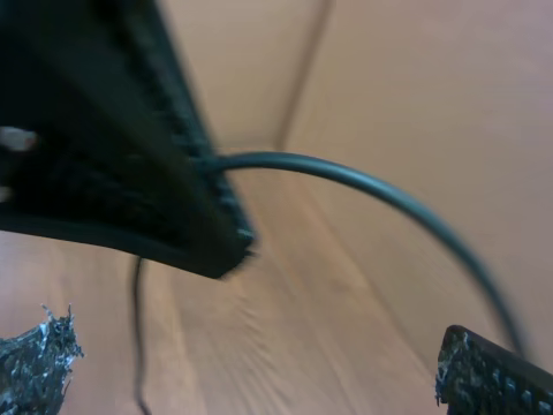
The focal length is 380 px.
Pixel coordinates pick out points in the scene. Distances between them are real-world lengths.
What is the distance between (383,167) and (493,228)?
0.750 feet

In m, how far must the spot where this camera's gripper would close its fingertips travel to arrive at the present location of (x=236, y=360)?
0.507

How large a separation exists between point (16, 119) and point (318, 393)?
0.577 m

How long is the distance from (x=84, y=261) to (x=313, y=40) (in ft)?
2.232

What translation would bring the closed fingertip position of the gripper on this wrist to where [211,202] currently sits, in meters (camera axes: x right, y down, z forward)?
(-0.012, -0.036, 0.000)

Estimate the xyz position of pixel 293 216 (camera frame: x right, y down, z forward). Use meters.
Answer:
(0.037, 0.019, 0.853)

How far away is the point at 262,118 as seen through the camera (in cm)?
102.1

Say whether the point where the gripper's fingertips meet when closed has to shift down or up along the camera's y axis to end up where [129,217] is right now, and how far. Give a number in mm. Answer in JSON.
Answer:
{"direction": "up", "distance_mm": 32}

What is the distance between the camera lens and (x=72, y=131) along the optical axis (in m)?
0.072

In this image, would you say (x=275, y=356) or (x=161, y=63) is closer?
(x=161, y=63)

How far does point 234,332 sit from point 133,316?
6.30 inches

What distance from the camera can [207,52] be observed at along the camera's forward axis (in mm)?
837

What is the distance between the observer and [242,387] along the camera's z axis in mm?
531

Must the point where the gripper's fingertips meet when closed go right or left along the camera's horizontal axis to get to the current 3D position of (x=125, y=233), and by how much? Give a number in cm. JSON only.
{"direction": "left", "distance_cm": 3.7}

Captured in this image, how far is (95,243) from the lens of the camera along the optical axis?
0.332 ft

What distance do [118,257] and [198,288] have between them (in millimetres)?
154

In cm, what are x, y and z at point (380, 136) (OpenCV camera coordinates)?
(19.3, -13.2, 70.1)

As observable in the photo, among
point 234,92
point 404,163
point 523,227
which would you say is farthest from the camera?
point 234,92

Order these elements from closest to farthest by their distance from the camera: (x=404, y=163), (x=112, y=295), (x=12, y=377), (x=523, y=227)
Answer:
1. (x=12, y=377)
2. (x=523, y=227)
3. (x=112, y=295)
4. (x=404, y=163)

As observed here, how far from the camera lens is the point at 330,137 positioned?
0.841m

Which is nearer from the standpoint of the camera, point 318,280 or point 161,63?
point 161,63

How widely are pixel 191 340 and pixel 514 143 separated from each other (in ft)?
1.723

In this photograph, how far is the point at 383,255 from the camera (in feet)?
2.353

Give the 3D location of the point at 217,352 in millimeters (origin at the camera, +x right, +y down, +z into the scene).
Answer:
(-90, 219, 562)

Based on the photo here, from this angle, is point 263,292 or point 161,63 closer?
point 161,63

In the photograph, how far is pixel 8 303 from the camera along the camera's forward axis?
0.533 metres

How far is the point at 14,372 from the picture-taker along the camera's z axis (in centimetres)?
6.9
